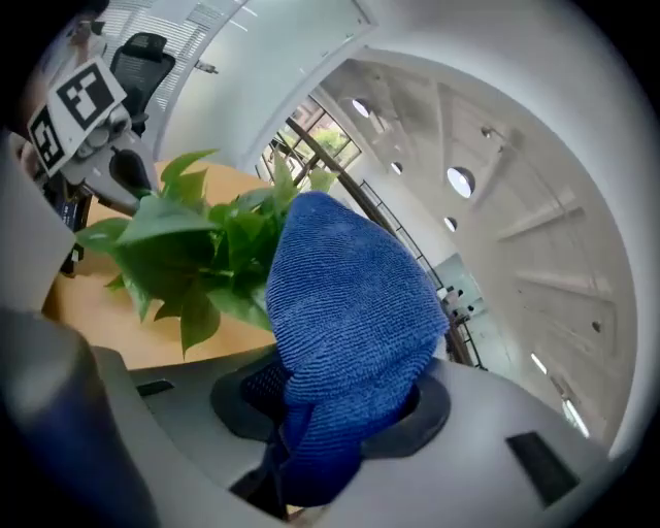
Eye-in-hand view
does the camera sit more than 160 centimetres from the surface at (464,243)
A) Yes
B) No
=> A)
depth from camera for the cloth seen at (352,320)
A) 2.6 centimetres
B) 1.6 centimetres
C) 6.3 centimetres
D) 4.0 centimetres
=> C)
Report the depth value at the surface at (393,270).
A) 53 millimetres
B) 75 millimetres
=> B)
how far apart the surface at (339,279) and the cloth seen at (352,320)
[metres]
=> 0.020 metres
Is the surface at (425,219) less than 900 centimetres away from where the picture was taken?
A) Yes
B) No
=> A)
